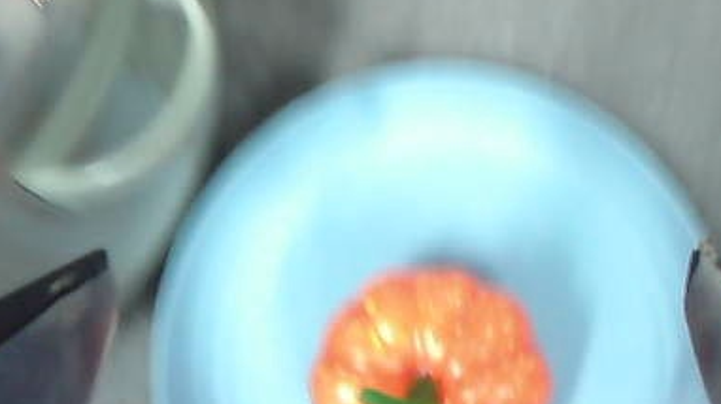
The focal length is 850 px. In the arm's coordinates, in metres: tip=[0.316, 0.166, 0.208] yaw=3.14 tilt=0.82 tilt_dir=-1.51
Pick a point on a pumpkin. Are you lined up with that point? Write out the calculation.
Pumpkin: at (431, 376)
Where the gripper would land if lowered straight down: (428, 388)
Error right in the picture ≈ 0.001 m
Error up in the picture ≈ 0.004 m
Picture right, in the arm's axes = (cos(yaw), sin(yaw)) = (cos(3.14), sin(3.14)) = (-1.000, 0.002)
Picture up, in the arm's axes = (-sin(yaw), cos(yaw)) = (-0.002, -1.000)
Move = error right × picture right + error up × picture up = 0.001 × (-1.000, 0.002) + 0.004 × (-0.002, -1.000) = (-0.001, -0.004) m
Goal = tip + move = (0.316, 0.166) + (-0.001, -0.004) = (0.315, 0.162) m
Length of the move = √((-0.001)² + (-0.004)²) = 0.004 m
Lined up (within 0.02 m)? 0.004 < 0.02, so yes
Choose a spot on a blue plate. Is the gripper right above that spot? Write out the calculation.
Blue plate: at (482, 167)
Where the gripper would land if lowered straight down: (428, 388)
Error right in the picture ≈ 0.020 m
Error up in the picture ≈ 0.089 m
Picture right, in the arm's axes = (cos(yaw), sin(yaw)) = (cos(3.14), sin(3.14)) = (-1.000, 0.002)
Picture up, in the arm's axes = (-sin(yaw), cos(yaw)) = (-0.002, -1.000)
Move = error right × picture right + error up × picture up = 0.020 × (-1.000, 0.002) + 0.089 × (-0.002, -1.000) = (-0.020, -0.089) m
Goal = tip + move = (0.316, 0.166) + (-0.020, -0.089) = (0.296, 0.077) m
Length of the move = √((-0.020)² + (-0.089)²) = 0.091 m
Lined up (within 0.02 m)? 0.091 ≥ 0.02, so no
